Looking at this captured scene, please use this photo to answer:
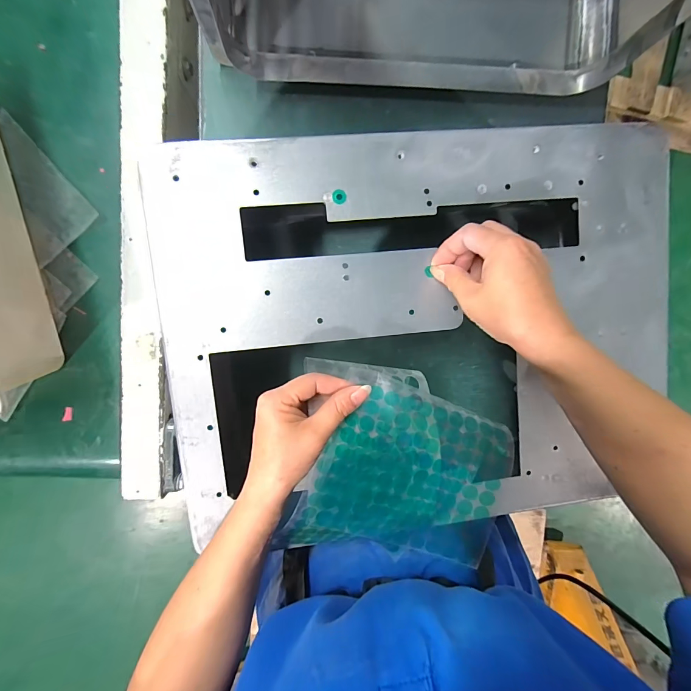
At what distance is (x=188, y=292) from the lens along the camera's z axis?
0.276 metres

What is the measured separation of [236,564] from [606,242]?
0.405 m

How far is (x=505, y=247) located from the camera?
0.233m

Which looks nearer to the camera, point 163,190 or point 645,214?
point 163,190

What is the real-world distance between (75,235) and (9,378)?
0.571 ft

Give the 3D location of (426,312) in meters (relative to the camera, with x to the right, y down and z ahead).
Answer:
(0.070, -0.029, 0.301)

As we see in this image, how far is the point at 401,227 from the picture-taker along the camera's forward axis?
42.2 centimetres

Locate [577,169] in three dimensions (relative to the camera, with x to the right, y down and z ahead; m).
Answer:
(0.202, -0.154, 0.300)

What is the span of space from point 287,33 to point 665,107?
1264 millimetres

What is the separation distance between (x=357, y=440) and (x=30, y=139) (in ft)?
1.520

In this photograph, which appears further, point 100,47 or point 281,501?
point 100,47

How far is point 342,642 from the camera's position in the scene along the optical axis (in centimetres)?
20.7

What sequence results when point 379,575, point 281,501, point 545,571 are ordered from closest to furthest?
1. point 281,501
2. point 379,575
3. point 545,571

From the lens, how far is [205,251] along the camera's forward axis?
10.86 inches

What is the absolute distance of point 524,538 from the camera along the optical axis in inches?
46.26

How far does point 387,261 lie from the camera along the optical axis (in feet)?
0.962

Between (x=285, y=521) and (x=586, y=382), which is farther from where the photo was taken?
(x=285, y=521)

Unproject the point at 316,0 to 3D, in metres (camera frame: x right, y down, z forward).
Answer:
(-0.033, -0.389, 0.388)

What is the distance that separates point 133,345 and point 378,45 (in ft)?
1.489

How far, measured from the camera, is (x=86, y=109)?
0.371m

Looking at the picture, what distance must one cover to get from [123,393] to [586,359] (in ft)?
1.488

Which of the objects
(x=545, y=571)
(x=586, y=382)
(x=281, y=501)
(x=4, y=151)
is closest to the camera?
(x=586, y=382)

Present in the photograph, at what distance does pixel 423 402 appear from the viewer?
0.267 m
